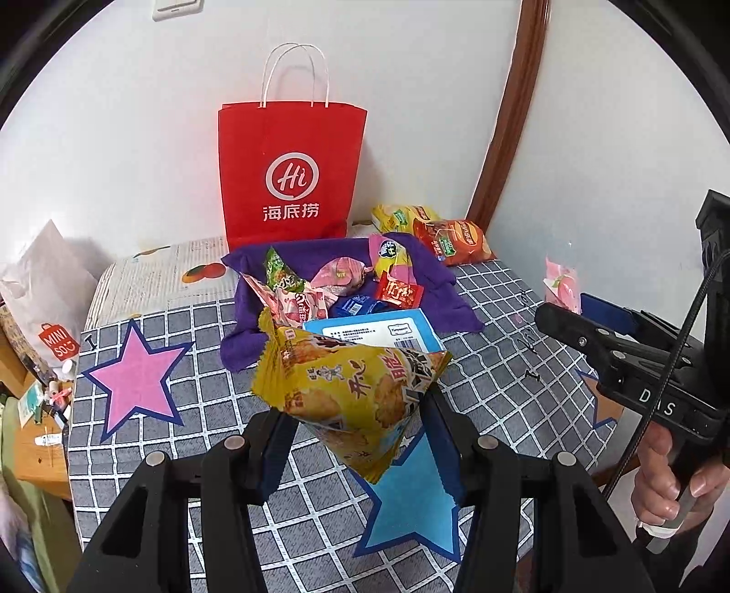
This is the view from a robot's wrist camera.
**From where the camera sits, does the surface at <317, 285> lie nearer than the surface at <424, 365>?
(1) No (2) Yes**
(1)

**Estimate the real-world distance between the surface at <373, 94> and the surface at <376, 189>.
(1) 146 millimetres (2) 235 millimetres (3) 378 millimetres**
(2)

**What's the straight distance from the surface at <424, 365> over to the surface at <301, 126>?
(1) 789 millimetres (2) 388 millimetres (3) 1602 millimetres (4) 191 millimetres**
(2)

